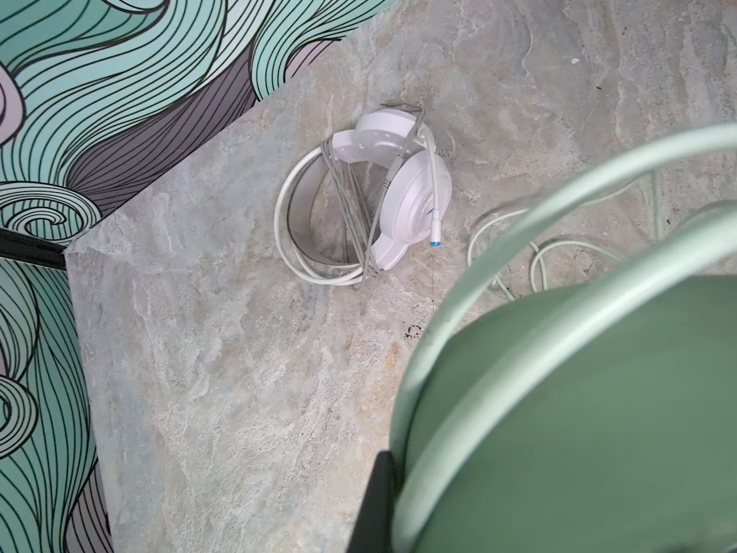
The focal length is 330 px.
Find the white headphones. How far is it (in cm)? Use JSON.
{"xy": [390, 140], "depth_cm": 35.2}
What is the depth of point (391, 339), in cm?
39.1
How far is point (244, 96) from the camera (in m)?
0.533
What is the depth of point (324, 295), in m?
0.426
